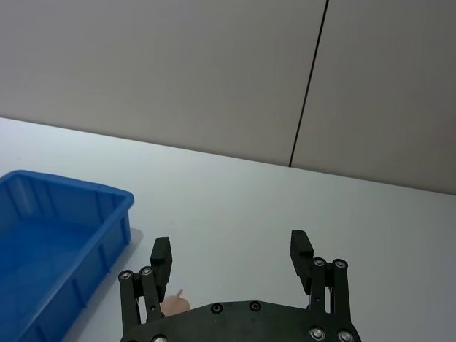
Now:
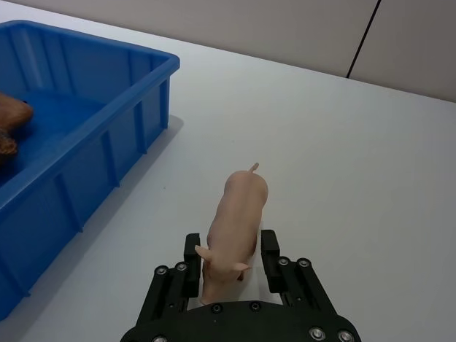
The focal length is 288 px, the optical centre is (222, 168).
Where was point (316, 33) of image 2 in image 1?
[258, 135]
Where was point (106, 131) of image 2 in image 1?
[73, 277]
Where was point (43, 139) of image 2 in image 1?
[30, 266]
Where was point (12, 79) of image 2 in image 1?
[7, 215]
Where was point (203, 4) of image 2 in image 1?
[166, 116]
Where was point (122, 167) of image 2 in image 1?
[89, 290]
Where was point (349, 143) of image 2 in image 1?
[278, 238]
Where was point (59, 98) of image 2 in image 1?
[45, 223]
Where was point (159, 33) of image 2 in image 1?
[132, 137]
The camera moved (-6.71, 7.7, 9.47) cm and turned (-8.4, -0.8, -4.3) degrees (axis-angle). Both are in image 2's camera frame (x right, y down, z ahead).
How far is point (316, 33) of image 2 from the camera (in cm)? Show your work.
Match in image 1: (258, 135)
Lens distortion: small
With the camera's turn undone = (258, 135) rotated by (8.4, 0.8, 4.3) degrees = (267, 94)
Shift in y = 94 - 33 = 61 px
Pixels from centre = 94 - 168 = -74 px
Depth = (focal length * move down - pixels from centre * move ahead) / shift = (288 * 7.7 - (-74) * 9.47) / 61 = (2217.6 - (-700.78)) / 61 = 2918.38 / 61 = 47.8 cm
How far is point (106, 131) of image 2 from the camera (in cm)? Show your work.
Match in image 1: (73, 277)
Lens distortion: small
With the camera's turn undone = (73, 277) rotated by (8.4, 0.8, 4.3) degrees = (78, 220)
Shift in y = 220 - 131 = 89 px
Pixels from centre = 220 - 168 = 52 px
Depth = (focal length * move down - pixels from centre * move ahead) / shift = (288 * 7.7 - 52 * 9.47) / 89 = (2217.6 - 492.44) / 89 = 1725.16 / 89 = 19.4 cm
